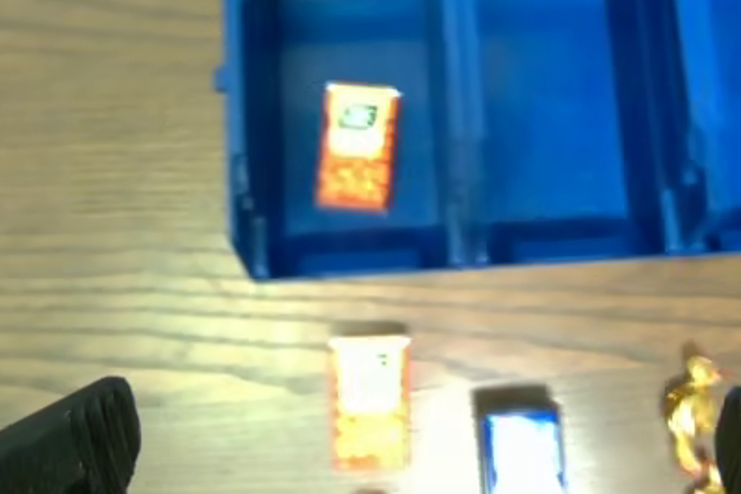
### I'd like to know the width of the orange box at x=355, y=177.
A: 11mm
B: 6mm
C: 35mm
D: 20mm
C

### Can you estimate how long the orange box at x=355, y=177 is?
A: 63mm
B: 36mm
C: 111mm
A

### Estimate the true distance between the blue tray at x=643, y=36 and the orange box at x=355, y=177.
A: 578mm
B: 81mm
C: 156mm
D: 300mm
C

